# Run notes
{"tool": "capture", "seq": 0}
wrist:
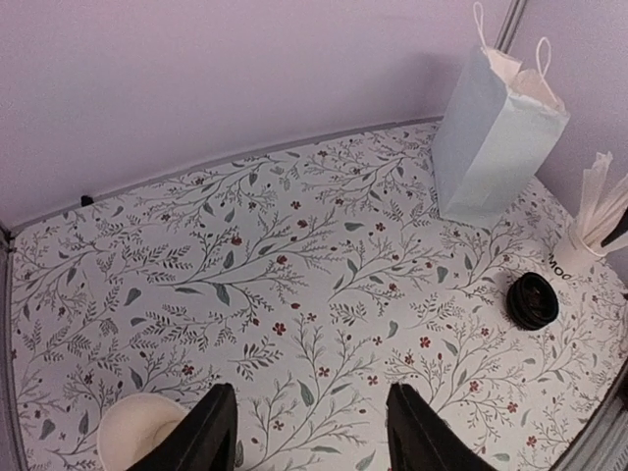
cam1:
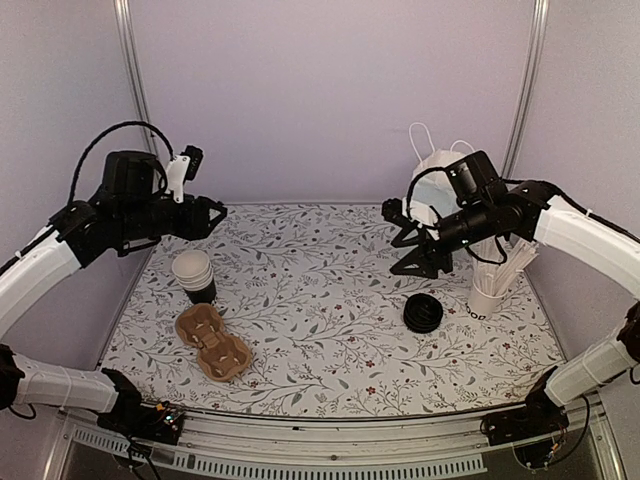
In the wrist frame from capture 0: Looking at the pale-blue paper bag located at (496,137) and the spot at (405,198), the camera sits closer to the pale-blue paper bag located at (496,137).
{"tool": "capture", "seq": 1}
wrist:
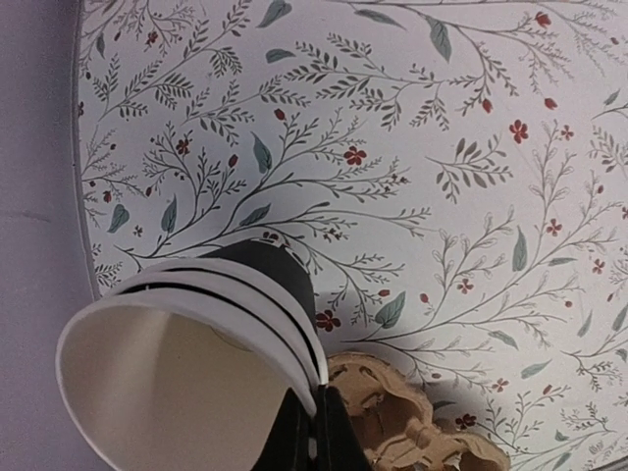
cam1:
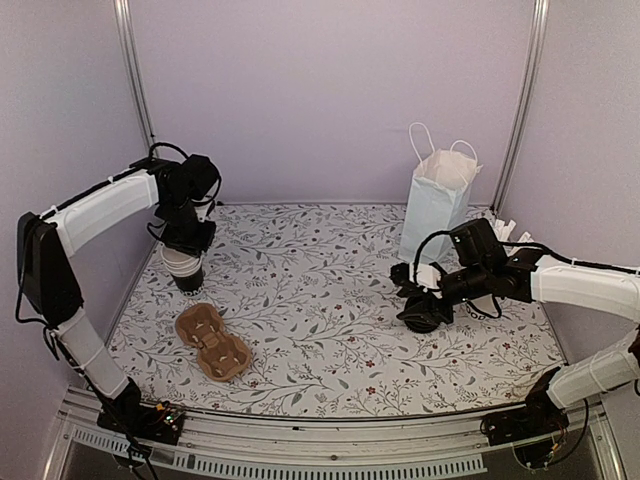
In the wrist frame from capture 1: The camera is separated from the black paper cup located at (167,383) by 13.4 cm.
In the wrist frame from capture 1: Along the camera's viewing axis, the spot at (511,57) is 20.1 cm out.
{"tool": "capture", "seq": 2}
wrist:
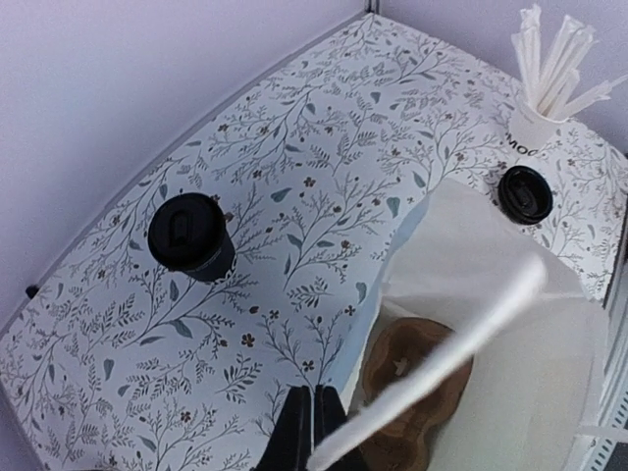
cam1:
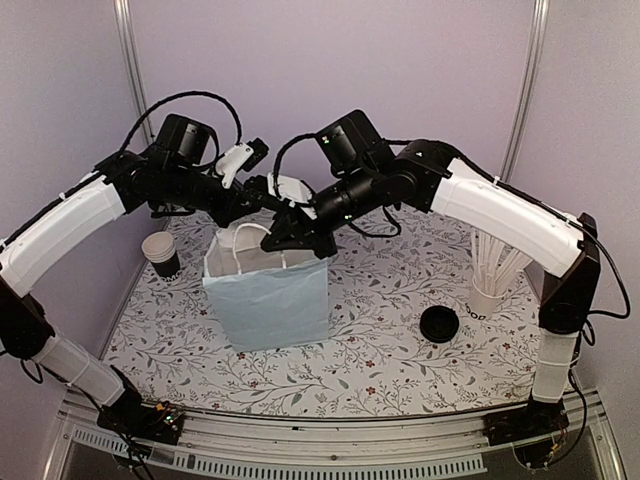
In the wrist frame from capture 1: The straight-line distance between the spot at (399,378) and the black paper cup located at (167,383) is 14.8 cm.
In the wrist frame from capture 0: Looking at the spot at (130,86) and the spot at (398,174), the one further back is the spot at (398,174).
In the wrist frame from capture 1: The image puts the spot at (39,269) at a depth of 27.7 cm.
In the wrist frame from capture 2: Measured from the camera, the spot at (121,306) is 41.5 cm away.
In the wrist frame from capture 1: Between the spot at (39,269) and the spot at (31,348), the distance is 8.6 cm.
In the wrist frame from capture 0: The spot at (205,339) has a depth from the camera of 39.5 cm.
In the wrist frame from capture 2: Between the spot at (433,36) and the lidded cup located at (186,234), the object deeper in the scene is the spot at (433,36).
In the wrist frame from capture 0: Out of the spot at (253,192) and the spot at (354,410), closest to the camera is the spot at (354,410).
